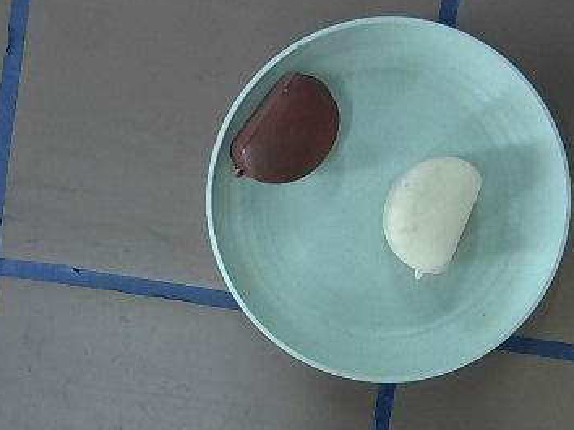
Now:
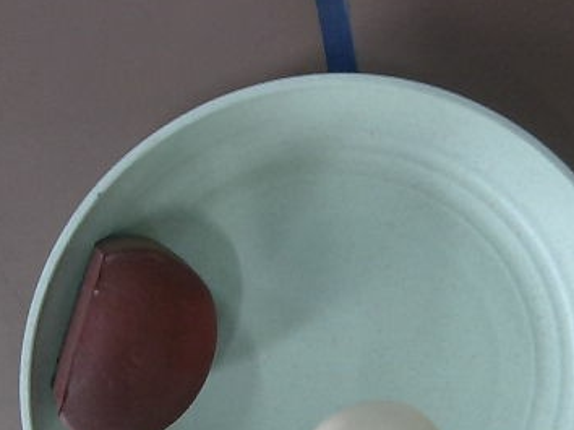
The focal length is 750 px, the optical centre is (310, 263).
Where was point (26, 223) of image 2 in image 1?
[241, 56]
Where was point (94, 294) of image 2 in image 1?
[284, 91]
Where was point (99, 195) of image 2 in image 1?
[298, 46]
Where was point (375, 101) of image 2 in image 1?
[459, 48]
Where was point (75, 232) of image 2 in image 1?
[278, 62]
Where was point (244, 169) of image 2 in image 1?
[374, 65]
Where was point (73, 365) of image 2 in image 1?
[260, 124]
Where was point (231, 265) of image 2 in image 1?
[347, 117]
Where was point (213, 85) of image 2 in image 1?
[371, 16]
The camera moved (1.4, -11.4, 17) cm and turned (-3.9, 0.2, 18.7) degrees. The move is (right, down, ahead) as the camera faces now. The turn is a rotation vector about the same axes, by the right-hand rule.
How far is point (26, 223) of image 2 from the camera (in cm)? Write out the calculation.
In image 1: (241, 56)
Lens distortion: small
With the camera's turn undone = (241, 56) rotated by (3.9, -0.2, -18.7) degrees = (165, 35)
Disparity in y = 35 − 223 = -188 px
Pixels from centre = 35 − 263 = -228 px
Depth = (focal length × move down − pixels from centre × move ahead) ÷ disparity = (750 × (-11.4) − (-228) × 17) ÷ (-188) = (-8550 − (-3876)) ÷ (-188) = -4674 ÷ (-188) = 24.9 cm
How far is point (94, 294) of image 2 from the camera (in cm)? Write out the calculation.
In image 1: (284, 91)
Lens distortion: small
With the camera's turn undone = (284, 91) rotated by (3.9, -0.2, -18.7) degrees = (218, 55)
Disparity in y = 55 − 294 = -239 px
Pixels from centre = 55 − 263 = -208 px
Depth = (focal length × move down − pixels from centre × move ahead) ÷ disparity = (750 × (-11.4) − (-208) × 17) ÷ (-239) = (-8550 − (-3536)) ÷ (-239) = -5014 ÷ (-239) = 21.0 cm
